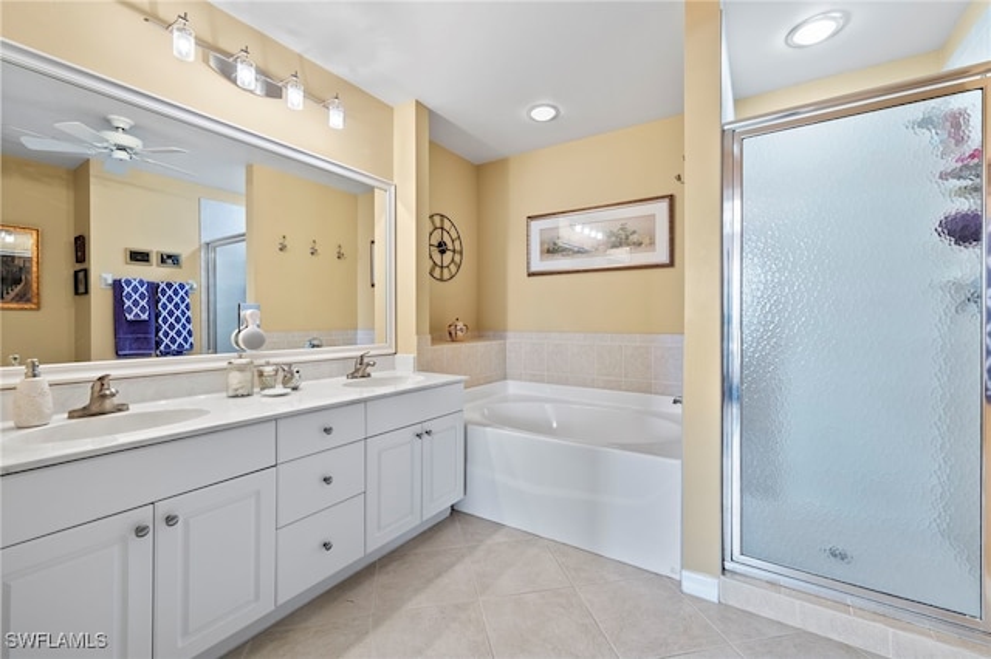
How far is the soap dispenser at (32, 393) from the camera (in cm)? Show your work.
Opposite edges: (32, 358), (32, 428)
True size ≈ 20.6 cm
Size in pixels = 428 - 358 = 70 px
Focal length ≈ 410 px
Distance = focal length × true size / size in pixels = 410 × 20.6 / 70 = 120.7 cm
